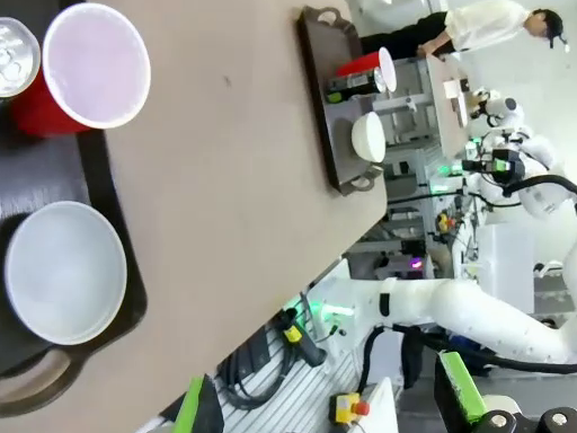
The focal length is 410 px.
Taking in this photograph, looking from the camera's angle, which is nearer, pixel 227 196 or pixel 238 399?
pixel 227 196

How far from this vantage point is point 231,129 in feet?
1.772

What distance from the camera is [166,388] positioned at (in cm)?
41.8

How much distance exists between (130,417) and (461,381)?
14.89 inches

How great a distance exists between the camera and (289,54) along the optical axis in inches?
26.26

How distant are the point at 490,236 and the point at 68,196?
89.98 inches

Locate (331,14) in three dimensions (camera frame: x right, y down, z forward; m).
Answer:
(0.089, -0.443, 0.813)

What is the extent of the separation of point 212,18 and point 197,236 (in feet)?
0.946

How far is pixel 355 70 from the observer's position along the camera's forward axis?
2.641ft

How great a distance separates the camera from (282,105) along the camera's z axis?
25.52 inches

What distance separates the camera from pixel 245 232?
563 millimetres

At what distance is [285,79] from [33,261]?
496mm

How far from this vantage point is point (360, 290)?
103.9cm

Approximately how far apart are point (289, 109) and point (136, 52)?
0.397 metres

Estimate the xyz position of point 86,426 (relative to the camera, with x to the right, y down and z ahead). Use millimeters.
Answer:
(-197, 198, 321)

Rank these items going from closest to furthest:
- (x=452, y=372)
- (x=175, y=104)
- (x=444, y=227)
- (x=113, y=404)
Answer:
(x=452, y=372)
(x=113, y=404)
(x=175, y=104)
(x=444, y=227)

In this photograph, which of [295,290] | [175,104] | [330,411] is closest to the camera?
[175,104]

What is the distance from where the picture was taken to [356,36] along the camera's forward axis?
0.929m

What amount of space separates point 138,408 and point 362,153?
66.3 centimetres

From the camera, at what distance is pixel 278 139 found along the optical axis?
2.096 feet

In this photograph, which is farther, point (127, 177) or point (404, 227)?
point (404, 227)

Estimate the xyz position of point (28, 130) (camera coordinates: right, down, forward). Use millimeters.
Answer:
(-213, -72, 282)

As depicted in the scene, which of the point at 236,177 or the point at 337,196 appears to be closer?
the point at 236,177
